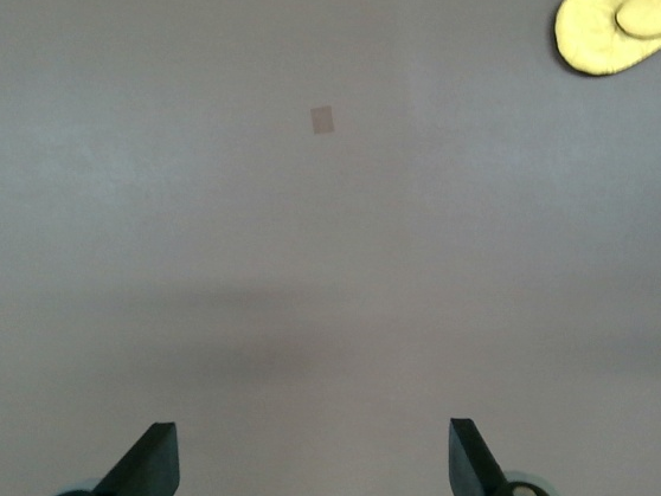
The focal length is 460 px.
Question: Is it the case that the point at (x=654, y=29) is closer to the camera than the point at (x=1, y=371)?
Answer: yep

Question: Are the camera and the point at (x=254, y=400) separated by more than 100 cm?
Answer: nope

Question: the depth at the point at (x=160, y=113), in centimeters?
Answer: 56.3 cm

Question: What's the z-distance of the point at (x=218, y=69) from the camera, in centimeters?
Answer: 55.0 cm

Question: What depth does the camera see the point at (x=201, y=38) at, in centimeters?
Answer: 54.9 cm

Question: What's the distance to the point at (x=236, y=403) from the camera position, in centimeters?
Answer: 58.4 cm

